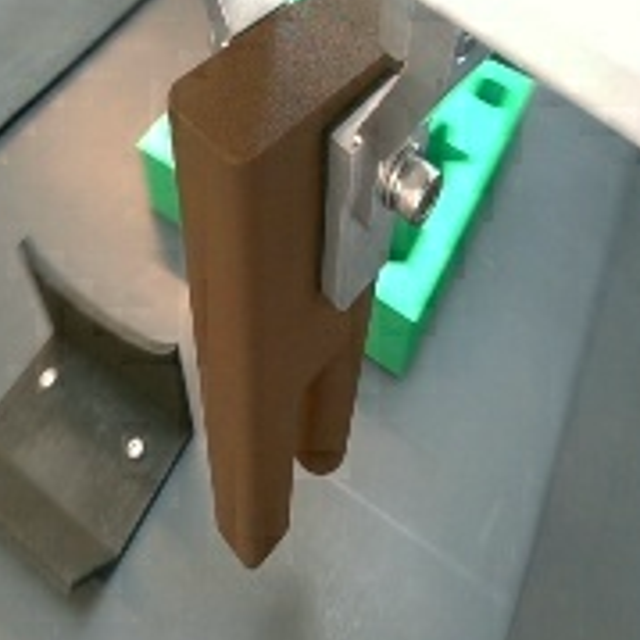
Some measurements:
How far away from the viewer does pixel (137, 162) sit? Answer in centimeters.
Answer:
47.8cm
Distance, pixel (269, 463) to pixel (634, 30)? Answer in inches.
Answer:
5.2in
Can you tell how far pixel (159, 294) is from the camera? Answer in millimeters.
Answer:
413mm
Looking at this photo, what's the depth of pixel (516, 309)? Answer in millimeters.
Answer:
427mm
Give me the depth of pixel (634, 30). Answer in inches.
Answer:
2.6in
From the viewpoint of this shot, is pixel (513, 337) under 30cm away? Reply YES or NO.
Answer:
NO
